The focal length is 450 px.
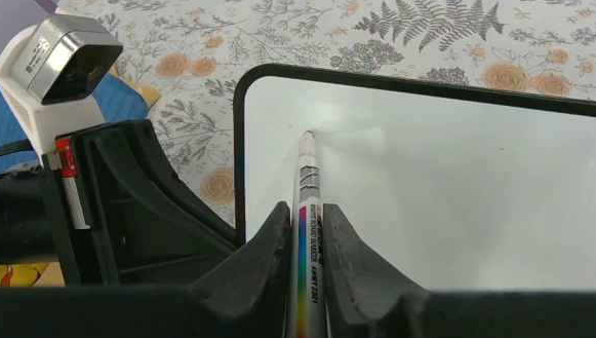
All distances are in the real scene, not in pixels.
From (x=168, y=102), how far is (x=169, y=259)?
0.278m

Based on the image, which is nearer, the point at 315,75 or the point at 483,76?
the point at 315,75

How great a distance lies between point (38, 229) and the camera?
9.48 inches

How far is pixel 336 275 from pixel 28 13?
0.720m

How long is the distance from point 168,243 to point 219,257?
1.11 inches

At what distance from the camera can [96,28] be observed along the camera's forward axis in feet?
0.761

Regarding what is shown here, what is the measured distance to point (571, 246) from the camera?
0.640 feet

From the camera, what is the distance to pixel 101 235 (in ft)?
0.779

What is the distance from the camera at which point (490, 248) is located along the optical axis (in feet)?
0.678

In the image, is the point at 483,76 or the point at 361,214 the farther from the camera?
the point at 483,76

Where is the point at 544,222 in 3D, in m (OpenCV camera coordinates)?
(0.110, 0.024, 0.195)

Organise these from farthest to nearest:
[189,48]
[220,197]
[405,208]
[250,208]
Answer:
[189,48], [220,197], [250,208], [405,208]

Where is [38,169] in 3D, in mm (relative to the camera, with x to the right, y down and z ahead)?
(-135, 0, 234)

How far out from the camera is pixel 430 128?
0.195 m

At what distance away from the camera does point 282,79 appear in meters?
0.208

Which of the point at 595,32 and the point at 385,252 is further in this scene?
the point at 595,32

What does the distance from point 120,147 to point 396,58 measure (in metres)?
0.310

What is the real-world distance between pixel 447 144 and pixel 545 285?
8.2 centimetres

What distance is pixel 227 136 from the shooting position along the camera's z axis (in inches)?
17.54

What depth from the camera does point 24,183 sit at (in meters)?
0.243

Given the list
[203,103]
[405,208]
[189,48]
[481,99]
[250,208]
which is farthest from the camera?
[189,48]

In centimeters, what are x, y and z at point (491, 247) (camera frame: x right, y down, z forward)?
(9.1, 3.7, 20.7)

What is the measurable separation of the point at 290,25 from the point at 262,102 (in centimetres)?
32.8
